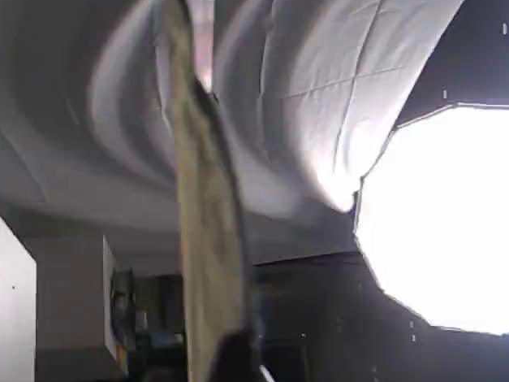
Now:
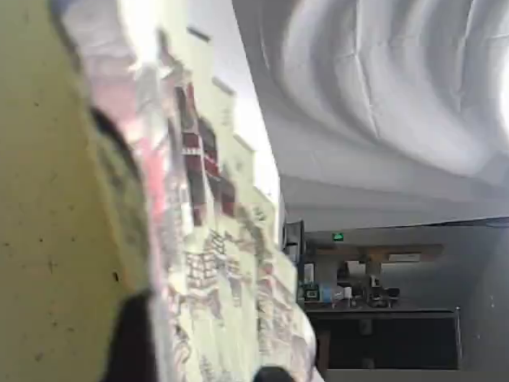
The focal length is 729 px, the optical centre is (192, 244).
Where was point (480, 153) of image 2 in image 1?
[292, 198]
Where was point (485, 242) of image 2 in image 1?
[325, 275]
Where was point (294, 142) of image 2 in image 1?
[116, 196]
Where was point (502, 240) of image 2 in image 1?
[338, 272]
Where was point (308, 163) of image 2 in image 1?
[133, 215]
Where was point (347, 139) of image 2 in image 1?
[168, 191]
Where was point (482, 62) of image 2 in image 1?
[281, 117]
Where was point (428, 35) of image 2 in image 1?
[227, 94]
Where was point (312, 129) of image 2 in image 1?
[132, 183]
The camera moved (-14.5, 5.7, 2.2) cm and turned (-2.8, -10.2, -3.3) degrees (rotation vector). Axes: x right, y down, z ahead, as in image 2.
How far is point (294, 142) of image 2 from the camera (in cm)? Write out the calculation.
In image 1: (116, 196)
Lens distortion: small
Corrected for the turn = (116, 196) rotated by (2.8, 10.2, 3.3) degrees = (250, 160)
Parallax in x = 250 − 294 = -44 px
Pixels from centre = 250 − 192 = 58 px
Depth = (focal length × move right − pixels from centre × move ahead) ÷ parallax = (729 × (-14.5) − 58 × 2.2) ÷ (-44) = (-10570.5 − 127.6) ÷ (-44) = -10698.1 ÷ (-44) = 243.1 cm
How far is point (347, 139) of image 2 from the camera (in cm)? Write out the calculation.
In image 1: (168, 191)
Lens distortion: small
Corrected for the turn = (168, 191) rotated by (2.8, 10.2, 3.3) degrees = (303, 157)
Parallax in x = 303 − 347 = -44 px
Pixels from centre = 303 − 192 = 111 px
Depth = (focal length × move right − pixels from centre × move ahead) ÷ parallax = (729 × (-14.5) − 111 × 2.2) ÷ (-44) = (-10570.5 − 244.2) ÷ (-44) = -10814.7 ÷ (-44) = 245.8 cm
